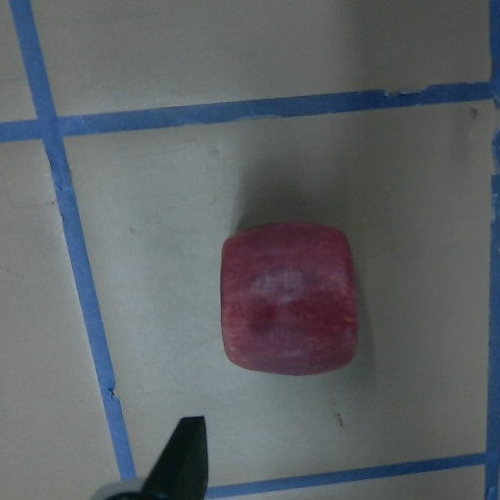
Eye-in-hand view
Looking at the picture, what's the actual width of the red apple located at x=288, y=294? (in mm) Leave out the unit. 61
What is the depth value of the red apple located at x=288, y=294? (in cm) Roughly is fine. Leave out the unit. 21
